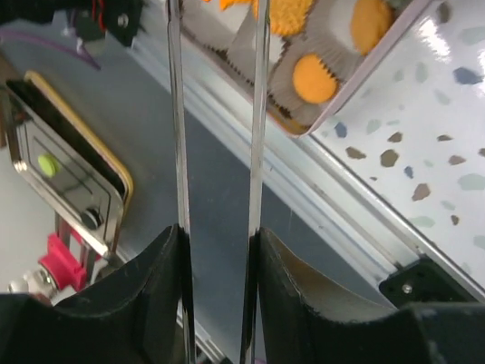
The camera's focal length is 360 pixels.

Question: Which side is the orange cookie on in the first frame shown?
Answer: right

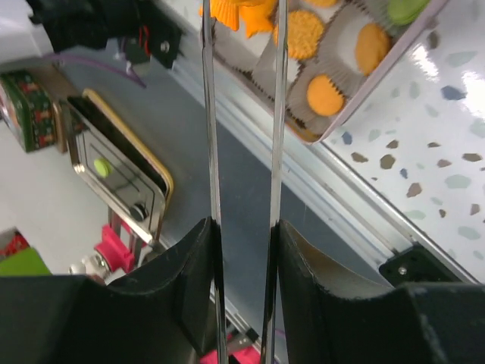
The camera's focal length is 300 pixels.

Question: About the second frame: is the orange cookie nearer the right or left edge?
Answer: right

